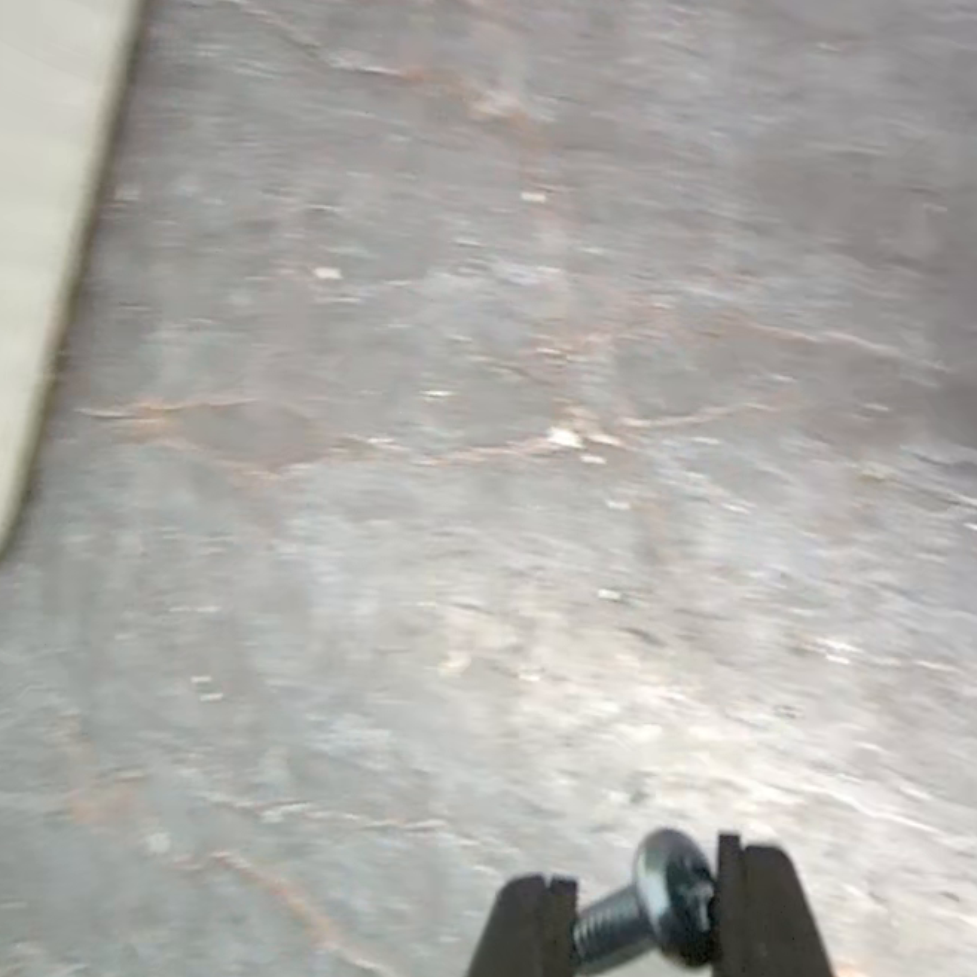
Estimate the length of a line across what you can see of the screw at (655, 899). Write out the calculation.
Physical span ≈ 1.2 cm
Endpoints: (588, 905), (714, 894)
Span in the image = √((714 - 588)² + (905 - 894)²) = 126 px
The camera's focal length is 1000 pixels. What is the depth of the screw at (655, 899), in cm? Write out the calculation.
Distance from the camera = focal length · physical span / span in the image = 1000 · 1.2 / 126 = 9.5 cm
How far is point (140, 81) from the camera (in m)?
0.266
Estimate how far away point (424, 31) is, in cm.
22.8
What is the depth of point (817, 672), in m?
0.190
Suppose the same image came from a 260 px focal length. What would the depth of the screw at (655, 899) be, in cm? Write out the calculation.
Distance from the camera = focal length · physical span / span in the image = 260 · 1.2 / 126 = 2.5 cm
